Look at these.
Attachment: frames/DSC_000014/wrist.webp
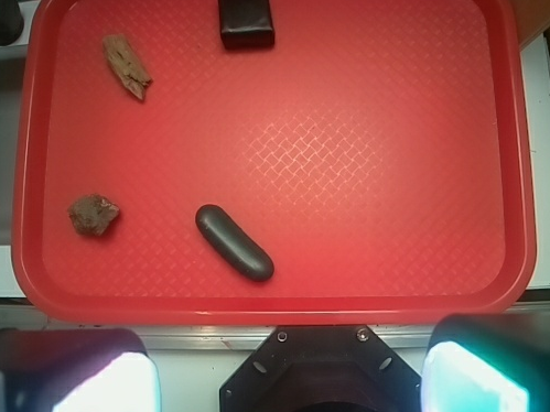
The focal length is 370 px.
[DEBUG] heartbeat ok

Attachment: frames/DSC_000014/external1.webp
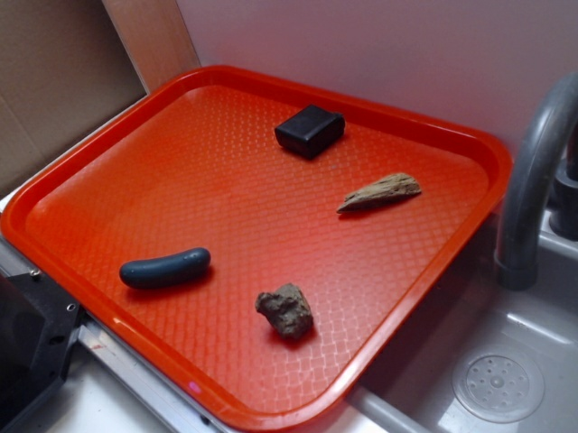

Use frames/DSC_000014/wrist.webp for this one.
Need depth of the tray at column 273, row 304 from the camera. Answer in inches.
11.0 inches
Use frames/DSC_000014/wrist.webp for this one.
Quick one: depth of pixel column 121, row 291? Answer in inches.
11.4 inches
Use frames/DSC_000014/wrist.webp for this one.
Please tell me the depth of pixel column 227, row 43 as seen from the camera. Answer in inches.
12.0 inches
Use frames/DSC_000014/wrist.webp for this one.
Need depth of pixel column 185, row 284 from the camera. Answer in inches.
11.4 inches
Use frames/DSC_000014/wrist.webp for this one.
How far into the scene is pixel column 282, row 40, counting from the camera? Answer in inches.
12.3 inches
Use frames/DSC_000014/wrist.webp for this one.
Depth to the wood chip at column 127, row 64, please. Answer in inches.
12.0 inches
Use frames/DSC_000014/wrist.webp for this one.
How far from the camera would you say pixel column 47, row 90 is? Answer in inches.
12.3 inches
